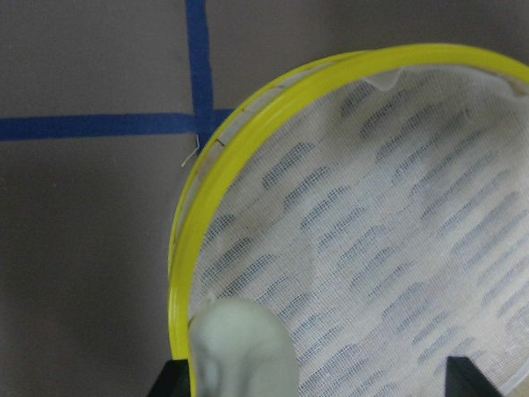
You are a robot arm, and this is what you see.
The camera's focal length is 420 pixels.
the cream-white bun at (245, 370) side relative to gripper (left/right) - left
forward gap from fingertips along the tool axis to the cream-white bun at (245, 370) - 1 cm
